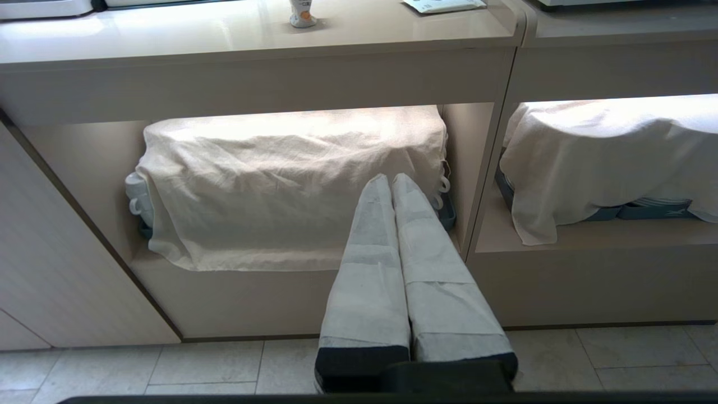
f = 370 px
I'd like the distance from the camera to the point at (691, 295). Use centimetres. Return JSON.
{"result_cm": 102}
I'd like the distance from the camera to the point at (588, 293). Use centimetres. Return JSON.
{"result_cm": 100}
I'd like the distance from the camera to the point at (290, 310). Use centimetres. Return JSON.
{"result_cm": 102}
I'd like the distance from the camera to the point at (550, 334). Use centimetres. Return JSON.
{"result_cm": 112}
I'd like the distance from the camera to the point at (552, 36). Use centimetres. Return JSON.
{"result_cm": 52}
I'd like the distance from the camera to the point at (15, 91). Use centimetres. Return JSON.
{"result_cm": 56}
